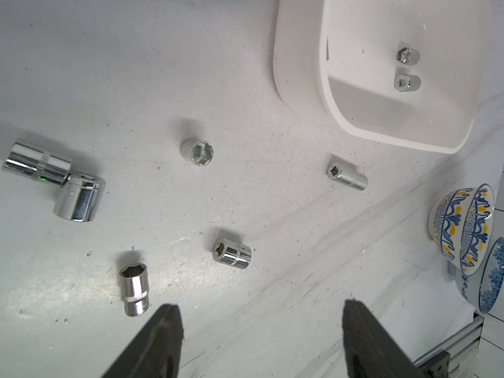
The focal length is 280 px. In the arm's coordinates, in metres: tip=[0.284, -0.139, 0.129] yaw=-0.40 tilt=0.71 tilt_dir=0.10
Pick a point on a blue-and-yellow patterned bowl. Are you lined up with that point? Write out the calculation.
Blue-and-yellow patterned bowl: pixel (460, 222)
Spot straight below the gripper: (147, 213)
Offset right in the picture: about 0.368 m
Offset up in the picture: about -0.075 m
Picture right, in the arm's axes = (cos(yaw), sin(yaw)) = (cos(-0.40), sin(-0.40)) = (0.921, -0.389)
Picture up, in the arm's axes = (-sin(yaw), cos(yaw)) = (0.389, 0.921)
Move = offset right * picture right + offset up * picture up = 0.368 * (0.921, -0.389) + (-0.075) * (0.389, 0.921) = (0.310, -0.212) m
New position = tip + move = (0.284, -0.139) + (0.310, -0.212) = (0.594, -0.351) m
Length of the move = sqrt(0.310^2 + (-0.212)^2) = 0.376 m
Lined up (within 0.02 m)? 0.376 >= 0.02, so no
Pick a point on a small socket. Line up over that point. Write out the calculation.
Small socket: pixel (230, 252)
Spot straight below the gripper: (147, 213)
Offset right in the picture: about 0.053 m
Offset up in the picture: about -0.036 m
Picture right, in the arm's axes = (cos(yaw), sin(yaw)) = (cos(-0.40), sin(-0.40)) = (0.921, -0.389)
Picture up, in the arm's axes = (-sin(yaw), cos(yaw)) = (0.389, 0.921)
Move = offset right * picture right + offset up * picture up = 0.053 * (0.921, -0.389) + (-0.036) * (0.389, 0.921) = (0.035, -0.054) m
New position = tip + move = (0.284, -0.139) + (0.035, -0.054) = (0.319, -0.193) m
Length of the move = sqrt(0.035^2 + (-0.054)^2) = 0.064 m
Already lined up (within 0.02 m)? 0.064 >= 0.02, so no
